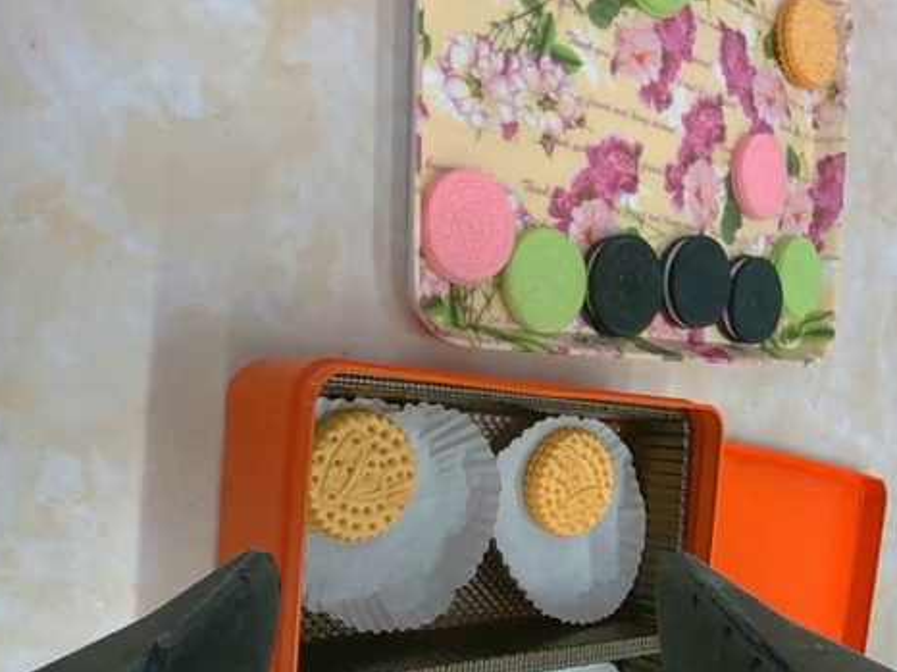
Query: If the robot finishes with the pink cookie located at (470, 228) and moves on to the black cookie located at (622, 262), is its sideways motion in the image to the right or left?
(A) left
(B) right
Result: (B)
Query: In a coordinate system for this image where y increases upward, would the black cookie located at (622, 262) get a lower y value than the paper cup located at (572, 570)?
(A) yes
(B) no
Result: (B)
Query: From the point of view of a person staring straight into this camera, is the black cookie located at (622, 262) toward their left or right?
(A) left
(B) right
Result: (A)
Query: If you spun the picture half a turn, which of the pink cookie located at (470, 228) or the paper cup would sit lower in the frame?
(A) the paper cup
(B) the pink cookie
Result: (B)
